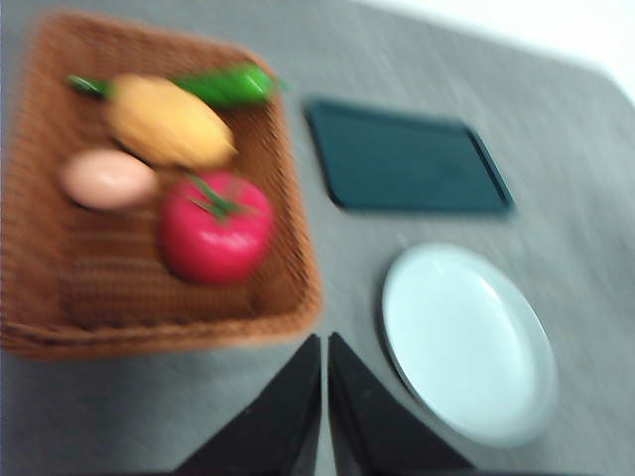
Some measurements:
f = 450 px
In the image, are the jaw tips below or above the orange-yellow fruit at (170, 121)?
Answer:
below
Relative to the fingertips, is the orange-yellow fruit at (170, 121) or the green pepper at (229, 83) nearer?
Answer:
orange-yellow fruit
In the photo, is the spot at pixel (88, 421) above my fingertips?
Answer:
no
